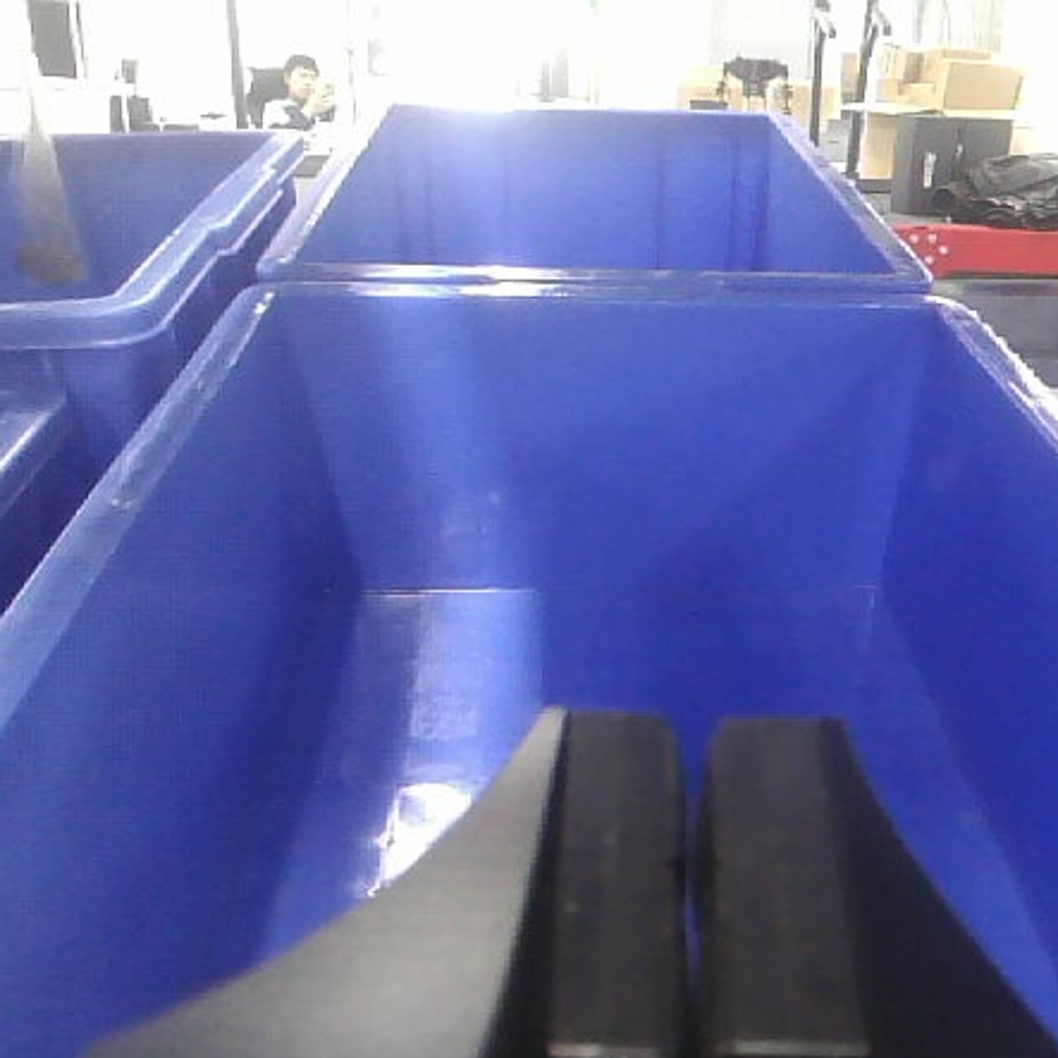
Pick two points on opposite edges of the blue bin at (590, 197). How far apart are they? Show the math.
Real size ~ 33.4 cm
Opposite edges: (317, 192), (864, 203)
Apparent size = sqrt((864 - 317)**2 + (203 - 192)**2) = 547 px
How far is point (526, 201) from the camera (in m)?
0.989
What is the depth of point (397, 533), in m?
0.610
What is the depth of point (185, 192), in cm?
73.8
